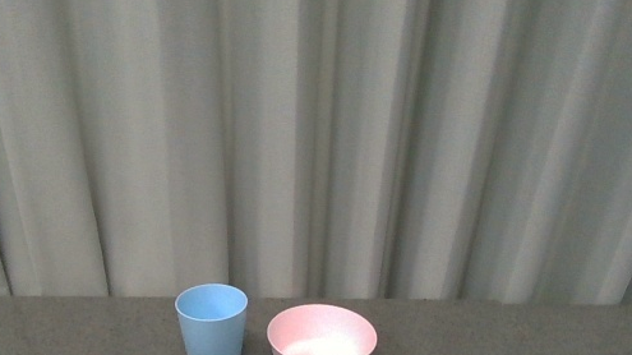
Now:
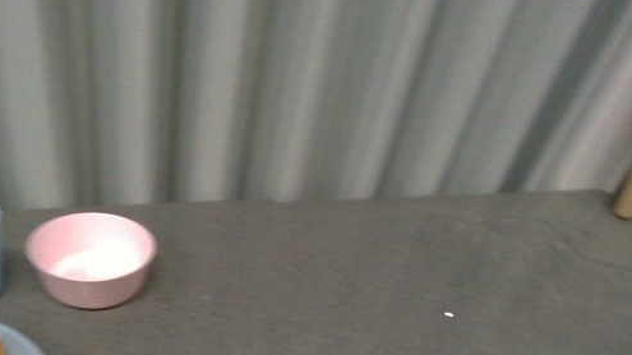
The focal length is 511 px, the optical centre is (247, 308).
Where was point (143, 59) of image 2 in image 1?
[379, 172]
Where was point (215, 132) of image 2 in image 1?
[441, 234]
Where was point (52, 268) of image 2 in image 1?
[284, 351]
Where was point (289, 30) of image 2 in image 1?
[525, 138]
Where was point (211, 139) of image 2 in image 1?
[436, 241]
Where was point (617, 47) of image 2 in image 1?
out of view
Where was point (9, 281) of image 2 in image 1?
out of view
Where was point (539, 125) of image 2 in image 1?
out of view
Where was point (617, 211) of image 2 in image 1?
out of view
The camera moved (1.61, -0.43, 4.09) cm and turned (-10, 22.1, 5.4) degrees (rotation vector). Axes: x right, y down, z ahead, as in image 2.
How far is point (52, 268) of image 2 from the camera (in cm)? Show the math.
In image 1: (284, 351)
Lens distortion: small
Without the rotation = (284, 351) rotated by (10, -22.1, -5.4) degrees = (81, 266)
Disparity in x = 81 − 52 = 29 px
Pixels from centre = 81 − 247 = -166 px
Depth = (focal length × move right − pixels from centre × move ahead) ÷ disparity = (511 × 1.61 − (-166) × 4.09) ÷ 29 = (822.71 − (-678.94)) ÷ 29 = 1501.65 ÷ 29 = 51.8 cm
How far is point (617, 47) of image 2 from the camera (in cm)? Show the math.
In image 1: out of view, so can't triangulate
Estimated depth ≈ 71.5 cm
